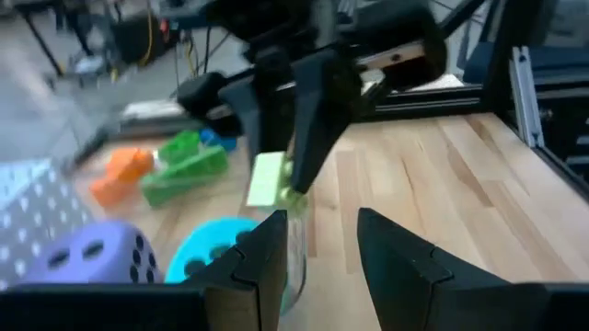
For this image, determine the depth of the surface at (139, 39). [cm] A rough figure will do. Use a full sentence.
The image puts the surface at (139, 39) at a depth of 396 cm.
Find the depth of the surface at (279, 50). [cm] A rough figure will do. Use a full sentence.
Measured from the camera, the surface at (279, 50) is 20 cm away.
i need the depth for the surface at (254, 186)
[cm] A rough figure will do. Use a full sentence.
The z-distance from the camera to the surface at (254, 186) is 17 cm.
